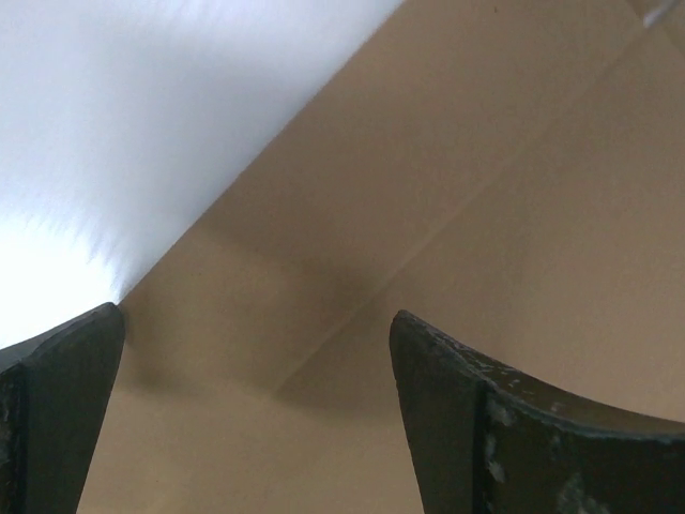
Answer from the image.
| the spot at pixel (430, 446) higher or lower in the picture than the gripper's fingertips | lower |
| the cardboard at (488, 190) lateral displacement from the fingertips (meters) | 0.073 right |
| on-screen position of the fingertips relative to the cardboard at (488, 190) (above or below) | below |
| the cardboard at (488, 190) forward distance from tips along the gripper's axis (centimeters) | 2.7 |
